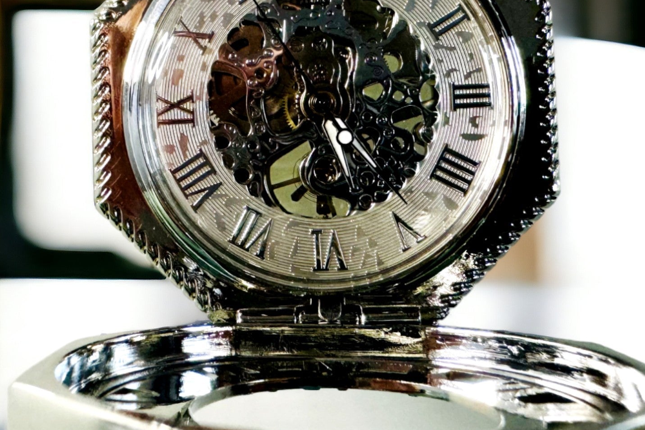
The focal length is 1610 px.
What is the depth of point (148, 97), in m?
0.16
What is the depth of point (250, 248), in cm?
16.1
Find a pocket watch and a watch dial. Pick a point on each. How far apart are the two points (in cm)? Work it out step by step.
Pocket watch: at (336, 202), depth ≈ 16.3 cm
Watch dial: at (320, 106), depth ≈ 16.2 cm
Difference in the image plane ≈ 1.0 cm
Depth difference = 16.3 − 16.2 = 0.1 cm
Straight-line distance = √(difference in the image plane² + depth difference²) = √(1.0² + 0.1²) = 1.0 cm
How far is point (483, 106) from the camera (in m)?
0.16
